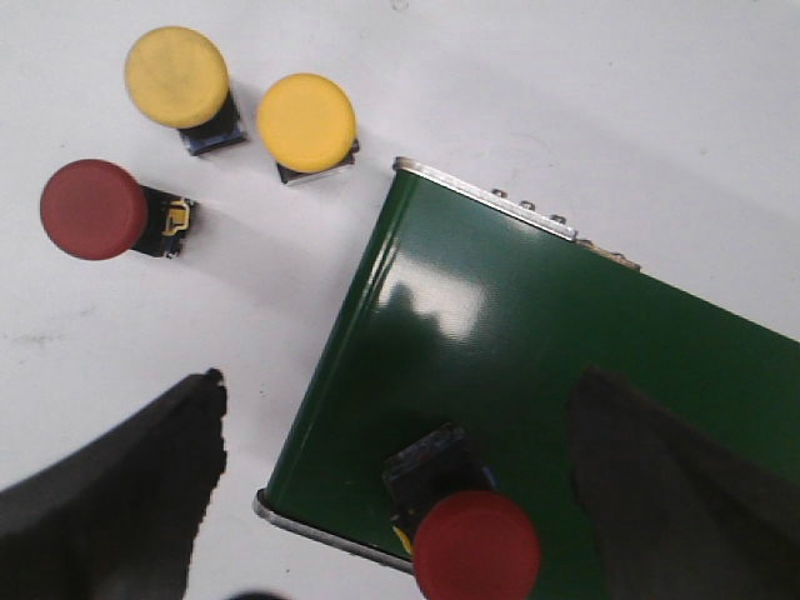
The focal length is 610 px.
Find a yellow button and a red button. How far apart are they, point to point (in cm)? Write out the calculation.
Yellow button: at (176, 71), depth ≈ 23.6 cm
Red button: at (93, 203), depth ≈ 23.3 cm
Gap across the image ≈ 5.9 cm
Depth gap = 23.6 - 23.3 = 0.3 cm
Distance = √(gap across the image² + depth gap²) = √(5.9² + 0.3²) = 5.9 cm
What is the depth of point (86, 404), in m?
0.31
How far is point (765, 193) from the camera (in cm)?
34.5
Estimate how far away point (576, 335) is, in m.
0.26
